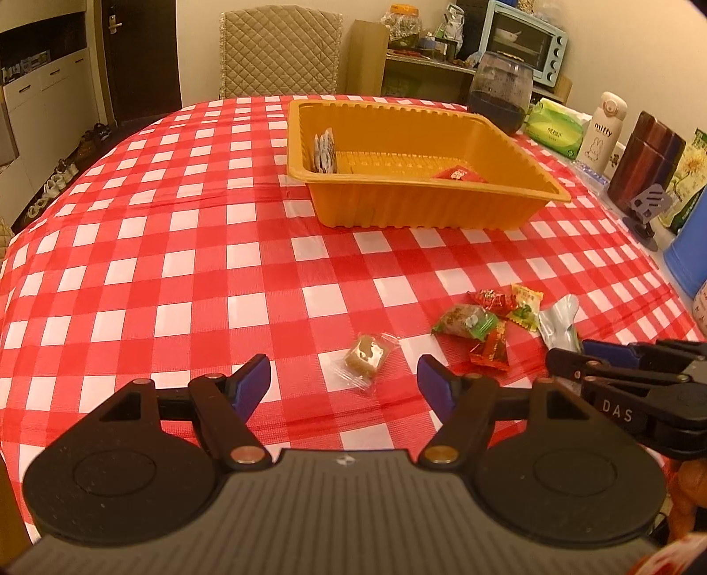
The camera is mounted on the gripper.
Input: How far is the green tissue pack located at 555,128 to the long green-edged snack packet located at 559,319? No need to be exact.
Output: approx. 58 cm
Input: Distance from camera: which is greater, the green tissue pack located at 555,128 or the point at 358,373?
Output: the green tissue pack located at 555,128
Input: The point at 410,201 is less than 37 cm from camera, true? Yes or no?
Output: yes
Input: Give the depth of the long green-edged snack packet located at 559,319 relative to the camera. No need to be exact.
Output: approx. 22 cm
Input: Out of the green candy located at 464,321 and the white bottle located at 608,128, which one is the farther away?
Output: the white bottle
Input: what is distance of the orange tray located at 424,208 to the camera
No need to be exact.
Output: approx. 28 cm
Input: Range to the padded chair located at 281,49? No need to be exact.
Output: approx. 94 cm
